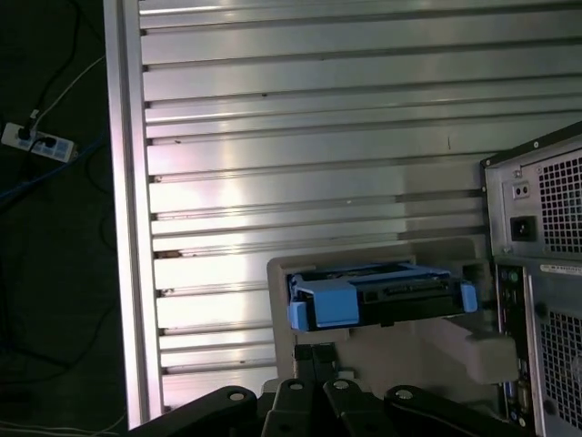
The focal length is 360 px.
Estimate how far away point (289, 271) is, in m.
0.344
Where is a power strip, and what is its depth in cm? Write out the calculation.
Pixel: (64, 152)
Edges: (36, 154), (43, 132)
Size in pixels = sqrt((43 - 36)**2 + (154 - 132)**2) = 23 px
Actual size ~ 7.6 cm
Distance from the camera = focal length * actual size / size in pixels = 360 * 7.6 / 23 = 119.0 cm
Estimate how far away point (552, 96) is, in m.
0.393
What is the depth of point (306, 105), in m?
0.388
